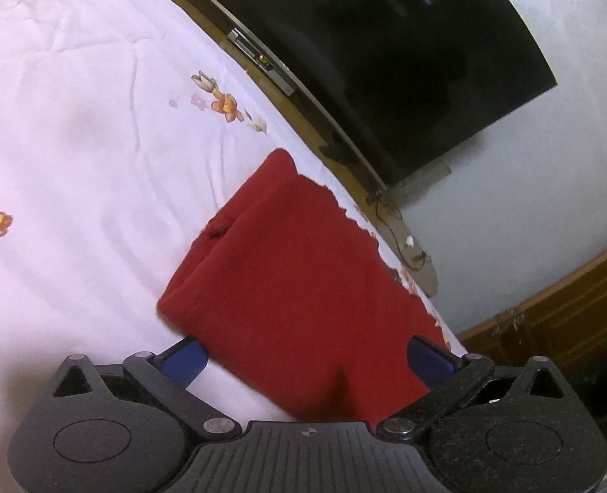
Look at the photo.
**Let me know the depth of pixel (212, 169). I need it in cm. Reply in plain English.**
Measured from the camera, pixel (212, 169) is 21.0 cm away.

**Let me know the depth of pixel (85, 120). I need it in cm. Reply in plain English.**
Measured from the camera, pixel (85, 120) is 13.1 cm away.

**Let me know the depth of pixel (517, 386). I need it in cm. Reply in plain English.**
Measured from the camera, pixel (517, 386) is 6.8 cm away.

